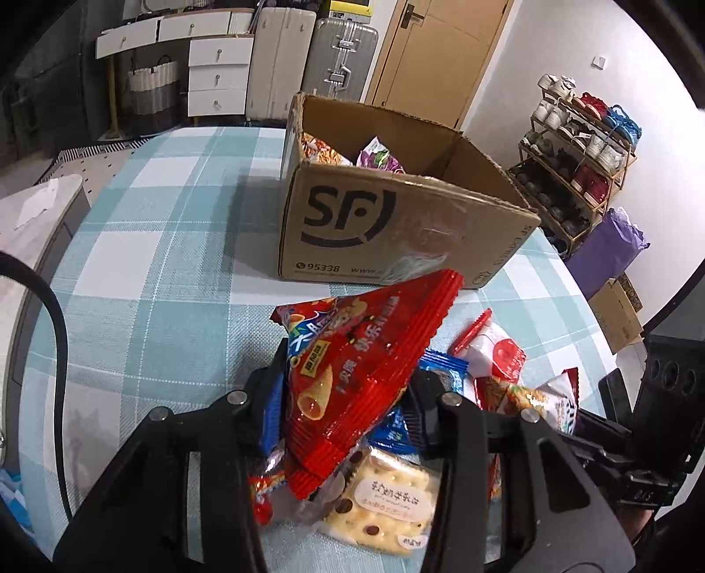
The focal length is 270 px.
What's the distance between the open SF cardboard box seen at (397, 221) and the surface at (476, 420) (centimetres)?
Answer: 15.3 cm.
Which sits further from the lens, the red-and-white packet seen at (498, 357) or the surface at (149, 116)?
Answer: The surface at (149, 116).
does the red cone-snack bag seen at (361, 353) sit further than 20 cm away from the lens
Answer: No.
